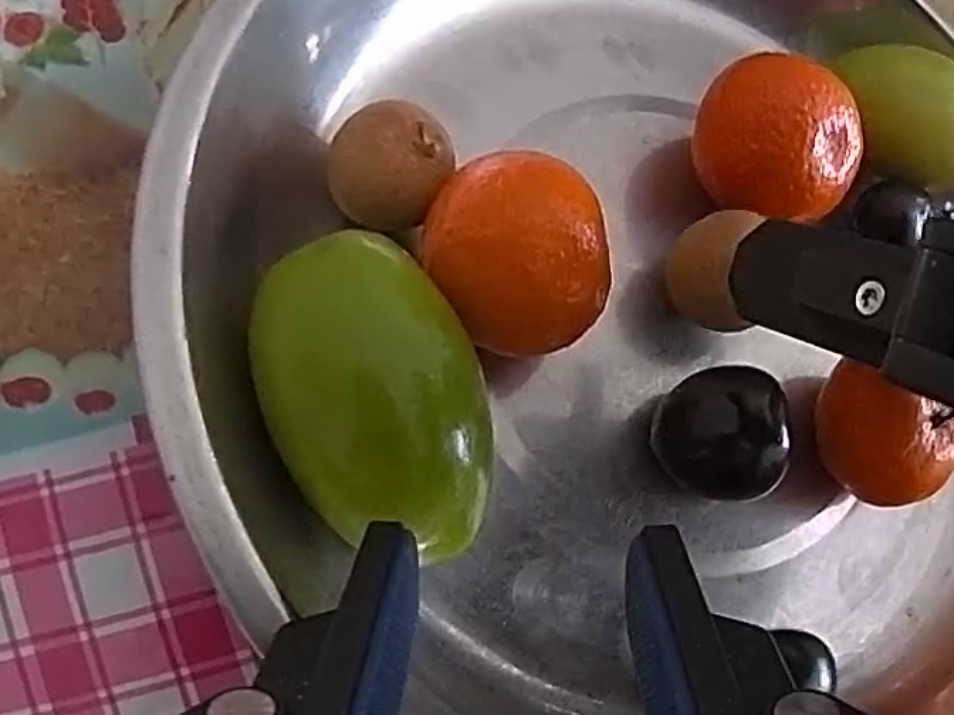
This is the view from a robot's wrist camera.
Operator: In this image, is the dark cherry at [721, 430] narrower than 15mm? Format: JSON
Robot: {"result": false}
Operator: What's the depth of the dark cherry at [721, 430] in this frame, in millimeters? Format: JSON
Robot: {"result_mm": 161}
